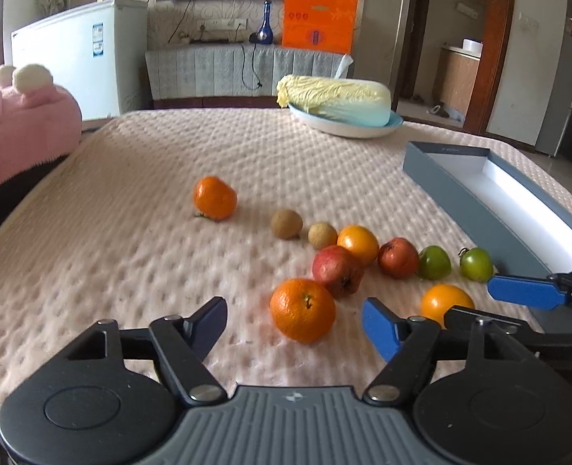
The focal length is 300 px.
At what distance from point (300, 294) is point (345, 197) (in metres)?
0.170

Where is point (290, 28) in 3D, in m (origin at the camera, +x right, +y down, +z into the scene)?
(0.016, -1.156, 1.438)

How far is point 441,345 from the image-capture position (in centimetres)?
8.2

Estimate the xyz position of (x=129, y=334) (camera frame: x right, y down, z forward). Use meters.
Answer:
(-0.054, 0.035, 0.090)

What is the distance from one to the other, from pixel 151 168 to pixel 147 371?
255 mm

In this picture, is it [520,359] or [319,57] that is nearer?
[520,359]

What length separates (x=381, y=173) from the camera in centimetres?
36.9

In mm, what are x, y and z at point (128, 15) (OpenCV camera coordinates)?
(-924, -1251, 1226)

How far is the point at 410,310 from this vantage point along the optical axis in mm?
198

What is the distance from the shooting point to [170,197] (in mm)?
290

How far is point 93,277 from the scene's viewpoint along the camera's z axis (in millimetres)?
195

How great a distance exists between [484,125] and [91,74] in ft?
10.056

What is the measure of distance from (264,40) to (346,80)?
156.0cm

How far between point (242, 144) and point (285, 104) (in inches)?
6.08

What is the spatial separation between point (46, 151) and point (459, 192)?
481 mm

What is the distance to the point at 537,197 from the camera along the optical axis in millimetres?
311

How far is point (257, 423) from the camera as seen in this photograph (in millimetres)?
49

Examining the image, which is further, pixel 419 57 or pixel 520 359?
pixel 419 57

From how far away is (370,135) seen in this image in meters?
0.443

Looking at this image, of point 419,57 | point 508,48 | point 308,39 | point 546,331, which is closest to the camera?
point 546,331

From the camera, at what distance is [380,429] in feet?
0.151

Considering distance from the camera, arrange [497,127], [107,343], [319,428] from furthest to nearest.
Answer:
[497,127] → [107,343] → [319,428]
